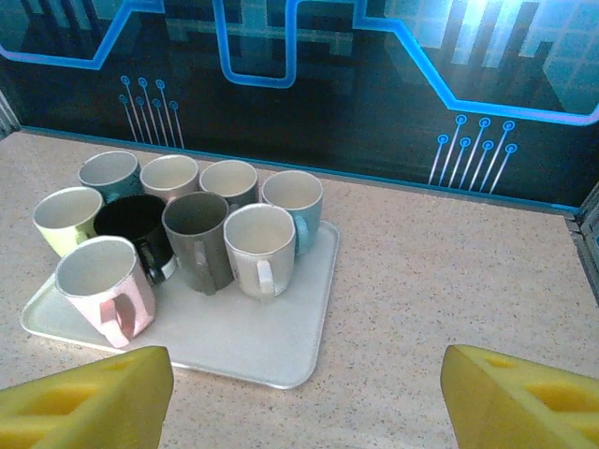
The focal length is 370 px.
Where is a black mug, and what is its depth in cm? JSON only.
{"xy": [132, 225], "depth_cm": 48.9}
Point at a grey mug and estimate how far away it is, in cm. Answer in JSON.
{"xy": [198, 238], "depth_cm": 41.6}
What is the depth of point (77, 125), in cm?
79.7
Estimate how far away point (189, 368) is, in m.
0.420
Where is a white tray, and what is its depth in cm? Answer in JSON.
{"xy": [234, 342], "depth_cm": 44.5}
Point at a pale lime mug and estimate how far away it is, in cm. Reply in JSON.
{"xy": [65, 215], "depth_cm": 48.6}
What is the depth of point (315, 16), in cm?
53.9
